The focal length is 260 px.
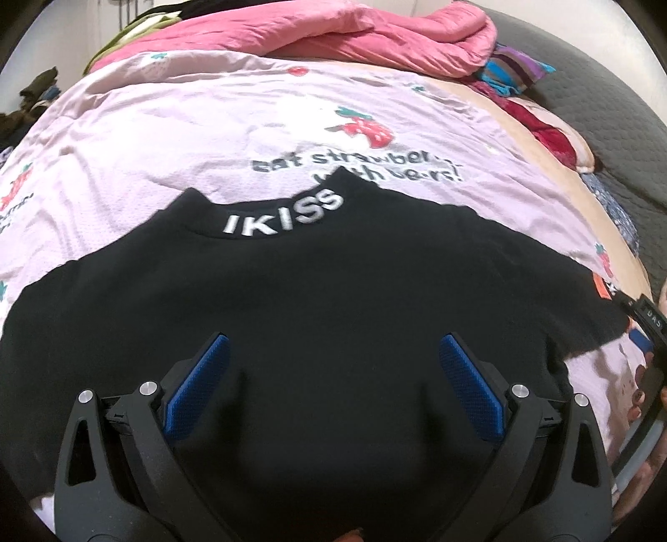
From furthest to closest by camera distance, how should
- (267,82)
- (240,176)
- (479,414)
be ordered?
1. (267,82)
2. (240,176)
3. (479,414)

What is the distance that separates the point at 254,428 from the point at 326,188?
0.178 meters

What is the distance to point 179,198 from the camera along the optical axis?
0.168 m

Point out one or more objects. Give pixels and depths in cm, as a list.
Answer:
- black IKISS sweatshirt [316, 300]: 15.2 cm
- pink strawberry-print quilt [166, 138]: 22.7 cm

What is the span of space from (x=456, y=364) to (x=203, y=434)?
0.127 meters

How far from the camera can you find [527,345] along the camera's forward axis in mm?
154

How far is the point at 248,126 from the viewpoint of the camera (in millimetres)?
263

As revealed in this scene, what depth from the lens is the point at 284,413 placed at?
0.110 metres

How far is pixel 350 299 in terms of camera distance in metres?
0.156

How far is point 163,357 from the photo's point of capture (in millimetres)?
113

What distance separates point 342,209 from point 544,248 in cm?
25.5

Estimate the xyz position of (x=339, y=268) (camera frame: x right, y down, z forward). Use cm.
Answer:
(0.4, 0.2, 16.7)

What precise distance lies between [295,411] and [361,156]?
0.246 m

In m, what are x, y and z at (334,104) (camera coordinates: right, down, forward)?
(0.001, -0.240, 0.330)

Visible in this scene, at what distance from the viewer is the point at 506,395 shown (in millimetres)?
63

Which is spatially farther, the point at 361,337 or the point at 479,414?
the point at 361,337

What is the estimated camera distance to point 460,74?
2.484 ft

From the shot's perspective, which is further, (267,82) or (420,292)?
(267,82)
